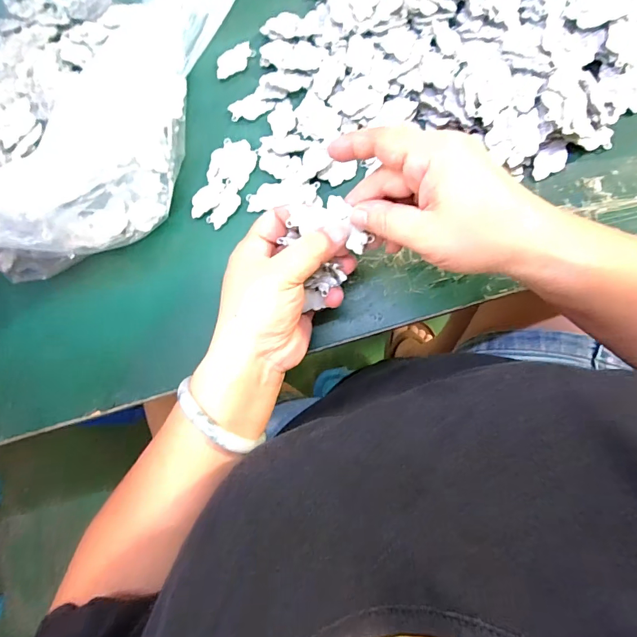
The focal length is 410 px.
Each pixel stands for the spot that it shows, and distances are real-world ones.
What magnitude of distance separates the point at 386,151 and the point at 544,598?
0.673 feet

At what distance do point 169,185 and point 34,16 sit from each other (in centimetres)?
22.7

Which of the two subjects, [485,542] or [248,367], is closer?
[485,542]

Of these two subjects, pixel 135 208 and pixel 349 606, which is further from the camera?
pixel 135 208

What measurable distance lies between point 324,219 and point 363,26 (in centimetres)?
19.0

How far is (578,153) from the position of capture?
305mm

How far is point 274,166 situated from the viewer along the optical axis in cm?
33.8

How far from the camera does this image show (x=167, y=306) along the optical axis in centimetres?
34.5

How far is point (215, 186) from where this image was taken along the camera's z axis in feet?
1.13

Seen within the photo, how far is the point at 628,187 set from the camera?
0.30 metres

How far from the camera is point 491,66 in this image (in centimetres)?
30.6

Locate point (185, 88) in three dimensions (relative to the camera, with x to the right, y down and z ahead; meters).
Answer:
(-0.118, -0.204, 0.359)

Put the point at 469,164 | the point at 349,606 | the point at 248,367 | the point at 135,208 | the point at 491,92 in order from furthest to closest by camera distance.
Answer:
the point at 135,208 > the point at 491,92 > the point at 248,367 > the point at 469,164 > the point at 349,606

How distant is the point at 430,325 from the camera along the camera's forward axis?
845mm

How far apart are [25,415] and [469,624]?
14.71 inches

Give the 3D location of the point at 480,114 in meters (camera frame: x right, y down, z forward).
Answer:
(0.120, -0.151, 0.300)

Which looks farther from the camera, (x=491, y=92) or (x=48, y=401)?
(x=48, y=401)

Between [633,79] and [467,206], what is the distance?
21.8cm

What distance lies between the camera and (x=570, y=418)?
16.9cm

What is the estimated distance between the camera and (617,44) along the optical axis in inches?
11.54

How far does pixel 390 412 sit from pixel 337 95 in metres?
0.26

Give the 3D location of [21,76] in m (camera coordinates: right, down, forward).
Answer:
(-0.235, -0.191, 0.322)

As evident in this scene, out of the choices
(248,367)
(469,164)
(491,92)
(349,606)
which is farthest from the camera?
(491,92)
